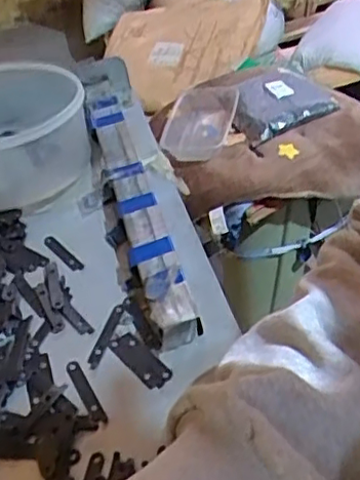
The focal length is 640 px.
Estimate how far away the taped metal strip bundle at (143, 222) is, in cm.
52.4
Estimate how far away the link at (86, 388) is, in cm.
40.7
